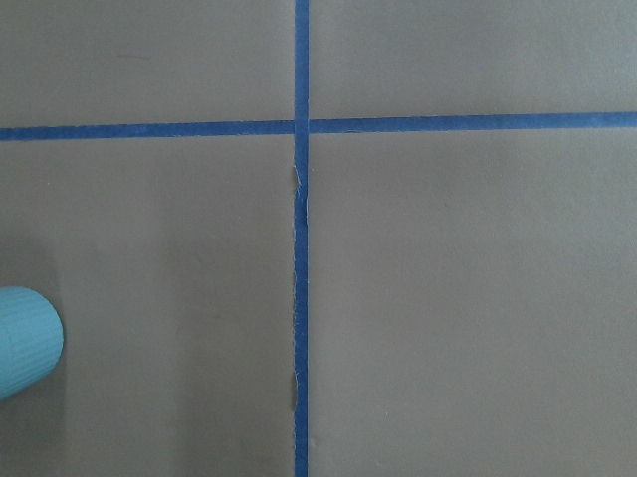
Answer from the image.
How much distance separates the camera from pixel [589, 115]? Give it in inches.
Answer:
12.3 inches
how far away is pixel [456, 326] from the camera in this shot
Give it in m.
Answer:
0.324 metres
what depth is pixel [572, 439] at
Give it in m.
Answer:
0.319 metres
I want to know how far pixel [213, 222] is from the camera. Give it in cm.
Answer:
33.9 centimetres
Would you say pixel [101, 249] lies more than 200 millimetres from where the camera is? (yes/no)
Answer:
yes
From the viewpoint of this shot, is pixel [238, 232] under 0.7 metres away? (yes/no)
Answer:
yes
